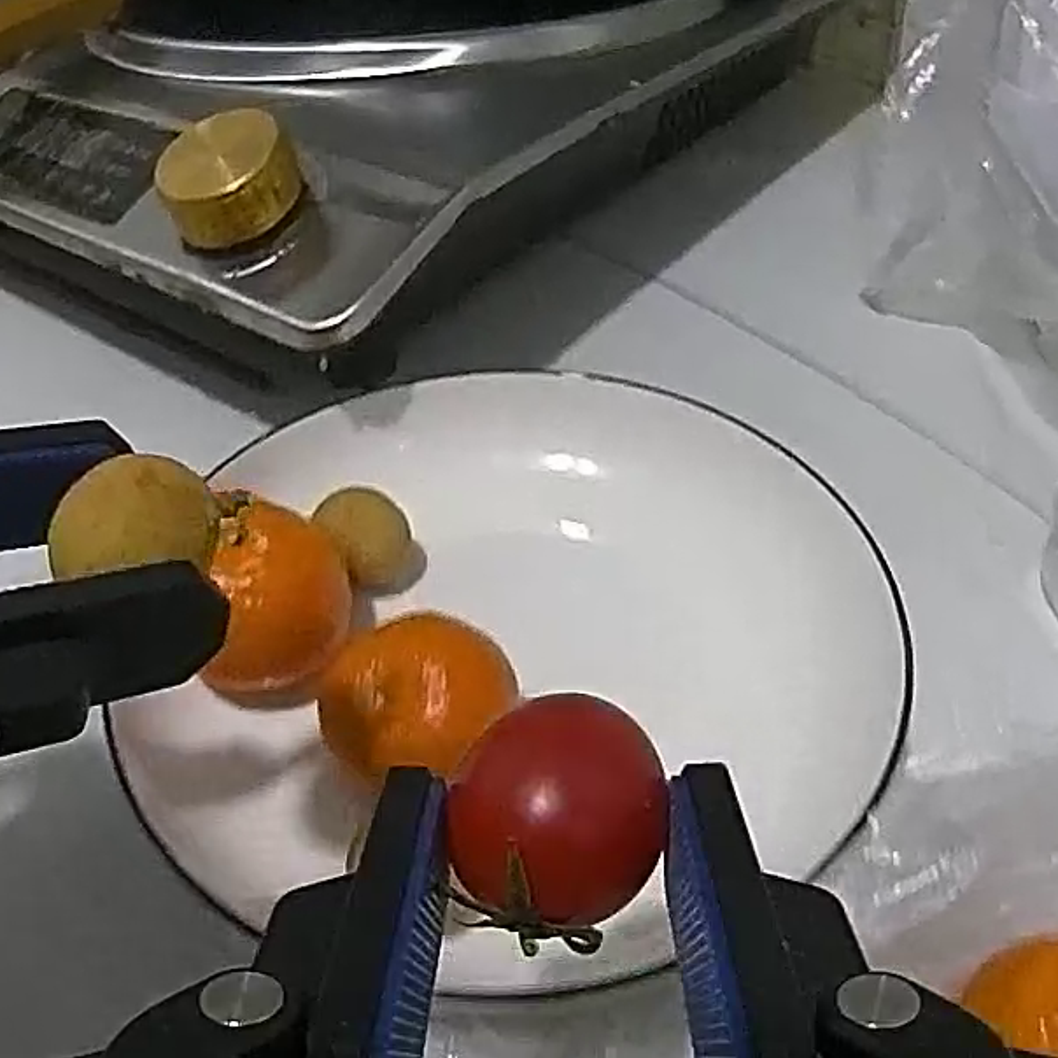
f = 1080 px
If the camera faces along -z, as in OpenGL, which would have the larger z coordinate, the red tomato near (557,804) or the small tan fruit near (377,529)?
the red tomato
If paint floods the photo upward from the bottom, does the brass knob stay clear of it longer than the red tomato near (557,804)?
yes
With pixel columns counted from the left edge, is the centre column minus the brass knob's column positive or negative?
positive
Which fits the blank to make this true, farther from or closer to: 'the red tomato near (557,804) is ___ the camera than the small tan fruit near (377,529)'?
closer to
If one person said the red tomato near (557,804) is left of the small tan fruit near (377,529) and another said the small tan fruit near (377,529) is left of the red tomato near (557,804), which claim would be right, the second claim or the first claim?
the second claim
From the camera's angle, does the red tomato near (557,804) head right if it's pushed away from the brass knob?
yes
